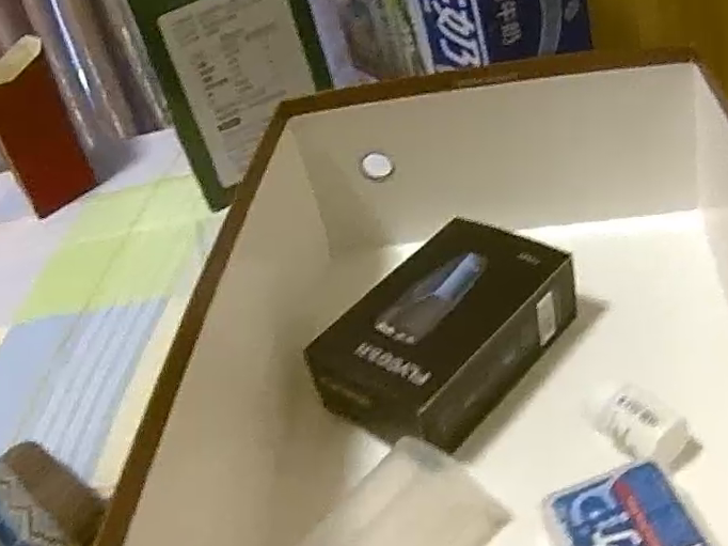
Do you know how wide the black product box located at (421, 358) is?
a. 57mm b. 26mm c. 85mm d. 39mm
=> c.
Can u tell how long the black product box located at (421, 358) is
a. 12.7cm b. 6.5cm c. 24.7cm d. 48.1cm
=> a.
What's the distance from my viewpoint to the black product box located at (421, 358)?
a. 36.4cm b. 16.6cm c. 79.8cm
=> a.
